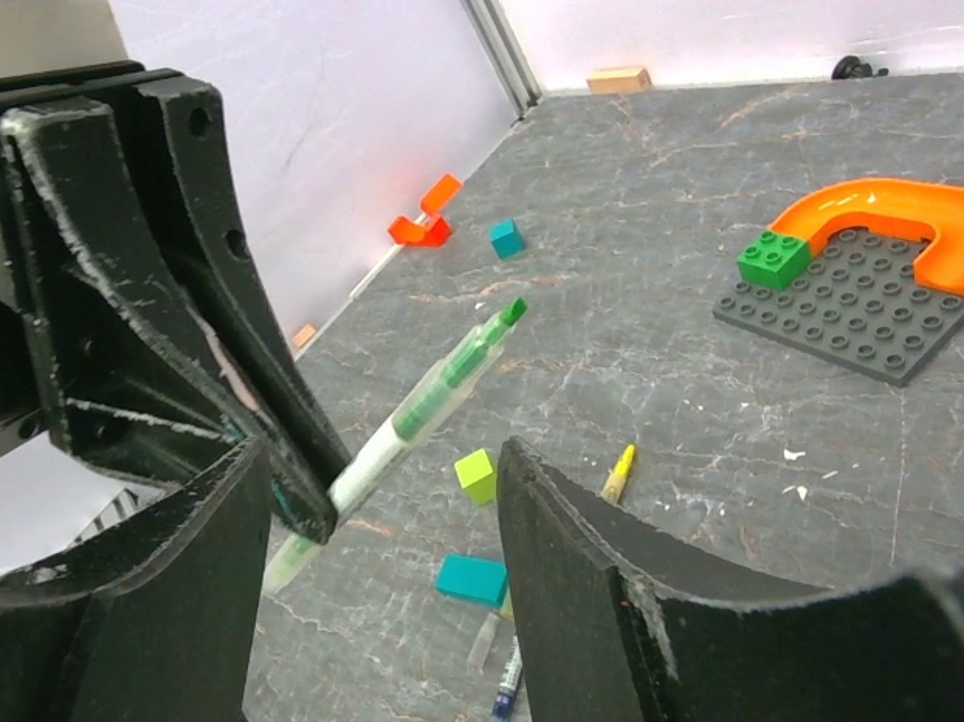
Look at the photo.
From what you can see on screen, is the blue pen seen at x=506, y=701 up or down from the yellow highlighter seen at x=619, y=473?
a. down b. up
a.

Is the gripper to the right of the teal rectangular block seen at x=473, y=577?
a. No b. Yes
a.

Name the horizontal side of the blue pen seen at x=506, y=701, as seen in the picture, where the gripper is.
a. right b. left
b.

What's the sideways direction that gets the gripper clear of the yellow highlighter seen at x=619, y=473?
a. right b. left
b.

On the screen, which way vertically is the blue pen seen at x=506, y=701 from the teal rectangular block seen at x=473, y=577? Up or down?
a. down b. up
a.

